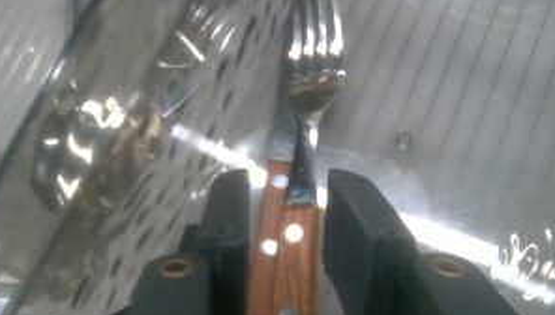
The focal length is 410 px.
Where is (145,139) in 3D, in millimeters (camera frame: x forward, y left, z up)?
(123, 41, 5)

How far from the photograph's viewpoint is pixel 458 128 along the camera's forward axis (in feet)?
0.59

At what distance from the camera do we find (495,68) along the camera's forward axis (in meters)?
0.19

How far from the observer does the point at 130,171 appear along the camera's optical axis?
12.1cm

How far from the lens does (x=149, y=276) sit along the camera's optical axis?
0.07 m

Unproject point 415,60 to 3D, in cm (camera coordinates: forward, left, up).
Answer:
(19.1, -6.2, 4.4)

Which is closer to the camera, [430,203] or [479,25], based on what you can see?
[430,203]

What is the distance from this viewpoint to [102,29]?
12.9cm

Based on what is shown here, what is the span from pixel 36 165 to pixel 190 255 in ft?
0.26

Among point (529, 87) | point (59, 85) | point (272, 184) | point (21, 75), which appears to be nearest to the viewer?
point (59, 85)

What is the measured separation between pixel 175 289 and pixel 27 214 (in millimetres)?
87

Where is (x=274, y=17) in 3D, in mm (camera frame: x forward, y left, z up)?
(185, 2, 62)

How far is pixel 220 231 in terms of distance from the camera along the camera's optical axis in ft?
0.25

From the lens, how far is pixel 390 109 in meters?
0.18

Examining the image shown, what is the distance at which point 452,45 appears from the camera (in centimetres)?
19.2

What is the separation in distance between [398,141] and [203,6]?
0.329ft

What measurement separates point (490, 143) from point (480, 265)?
0.05 metres

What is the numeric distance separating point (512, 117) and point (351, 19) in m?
0.08

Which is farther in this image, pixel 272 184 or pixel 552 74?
pixel 552 74

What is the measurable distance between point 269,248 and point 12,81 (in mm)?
172

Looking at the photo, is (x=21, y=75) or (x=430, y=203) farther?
(x=21, y=75)

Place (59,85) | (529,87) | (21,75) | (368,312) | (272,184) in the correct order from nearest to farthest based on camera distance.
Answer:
(368,312), (59,85), (272,184), (529,87), (21,75)

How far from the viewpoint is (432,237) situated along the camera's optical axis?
167 millimetres
